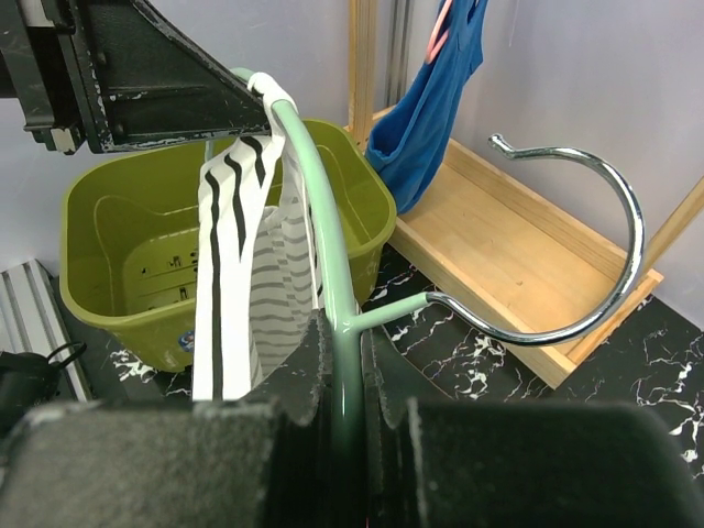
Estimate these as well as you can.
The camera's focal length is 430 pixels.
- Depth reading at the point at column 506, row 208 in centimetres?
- 76.0 cm
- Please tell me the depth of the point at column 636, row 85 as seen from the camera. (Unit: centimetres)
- 53.9 cm
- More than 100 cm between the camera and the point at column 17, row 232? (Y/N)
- N
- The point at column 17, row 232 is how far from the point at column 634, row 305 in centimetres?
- 90.2 cm
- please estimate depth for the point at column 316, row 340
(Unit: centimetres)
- 11.6 cm
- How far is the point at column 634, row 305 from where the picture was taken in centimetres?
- 59.2 cm
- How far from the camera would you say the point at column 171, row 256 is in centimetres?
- 65.8 cm
